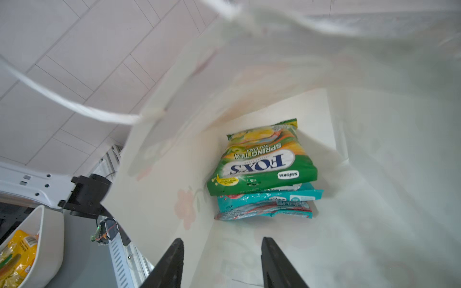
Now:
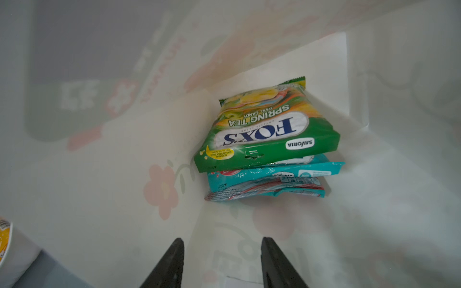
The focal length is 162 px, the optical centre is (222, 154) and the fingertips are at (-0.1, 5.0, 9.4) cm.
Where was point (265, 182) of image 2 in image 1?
[264, 204]
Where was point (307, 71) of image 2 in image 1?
[299, 114]
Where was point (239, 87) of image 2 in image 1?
[243, 125]
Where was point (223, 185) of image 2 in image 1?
[230, 207]
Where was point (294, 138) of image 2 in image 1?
[284, 170]
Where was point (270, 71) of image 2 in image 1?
[268, 114]
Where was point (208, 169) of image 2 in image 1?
[217, 193]
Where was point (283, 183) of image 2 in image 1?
[278, 206]
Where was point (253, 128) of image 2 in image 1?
[254, 161]
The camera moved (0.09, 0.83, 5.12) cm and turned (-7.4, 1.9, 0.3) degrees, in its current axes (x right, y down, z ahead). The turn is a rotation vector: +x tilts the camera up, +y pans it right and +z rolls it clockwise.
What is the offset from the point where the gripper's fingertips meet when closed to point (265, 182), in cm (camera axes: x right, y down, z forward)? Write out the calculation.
Match in image 1: (264, 204)
Lens distortion: small
With the camera's turn undone = (264, 204) rotated by (7.4, -1.9, -0.3) degrees = (257, 181)
Shift in x = 257 - 265 = -8 px, too small to triangulate
Depth ≈ 18.1 cm
Right of the camera ≈ 4.9 cm
Down from the camera ≈ 2.9 cm
From the fingertips = (right, down, depth) - fingertips = (4.9, 2.9, 18.1) - (-0.1, 5.0, 9.4) = (5.0, -2.1, 8.7) cm
Between the fingers? no
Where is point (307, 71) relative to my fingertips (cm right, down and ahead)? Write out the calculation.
Match in image 1: (299, 114)
Lens distortion: small, but non-square pixels can throw off triangulation
Depth ≈ 23.6 cm
Right of the camera ≈ 12.5 cm
Down from the camera ≈ -11.4 cm
From the fingertips = (right, down, depth) - fingertips = (12.5, -11.4, 23.6) - (-0.1, 5.0, 9.4) = (12.6, -16.4, 14.2) cm
Between the fingers? no
